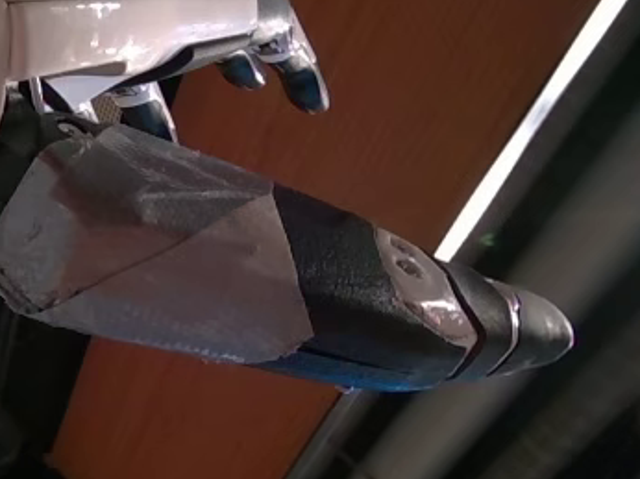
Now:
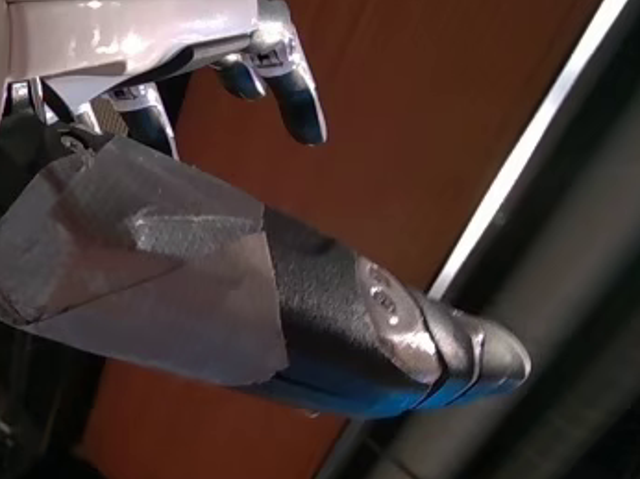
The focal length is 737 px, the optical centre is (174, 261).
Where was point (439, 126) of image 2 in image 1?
[401, 178]
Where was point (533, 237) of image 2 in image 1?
[514, 263]
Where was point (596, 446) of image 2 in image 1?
[564, 472]
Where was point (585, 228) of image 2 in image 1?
[564, 257]
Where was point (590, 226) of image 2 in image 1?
[570, 256]
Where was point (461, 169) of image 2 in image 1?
[419, 220]
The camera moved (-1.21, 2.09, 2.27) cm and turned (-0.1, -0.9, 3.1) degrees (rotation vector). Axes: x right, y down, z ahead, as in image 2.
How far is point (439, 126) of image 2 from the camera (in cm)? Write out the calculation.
Same point in image 1: (401, 178)
Lens distortion: small
Without the rotation = (401, 178) rotated by (0.1, 0.9, -3.1) degrees = (409, 164)
Disparity in y = 164 - 126 = 38 px
Pixels from centre = 164 - 261 = -97 px
Depth = (focal length × move down - pixels from centre × move ahead) / disparity = (737 × 2.09 - (-97) × 2.27) / 38 = (1540.33 - (-220.19)) / 38 = 1760.52 / 38 = 46.3 cm
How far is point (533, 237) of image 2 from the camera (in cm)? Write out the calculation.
Same point in image 1: (514, 263)
Lens distortion: small
Without the rotation = (514, 263) rotated by (0.1, 0.9, -3.1) degrees = (528, 243)
Disparity in y = 243 - 237 = 6 px, too small to triangulate
Depth by eye ≈ 277.7 cm
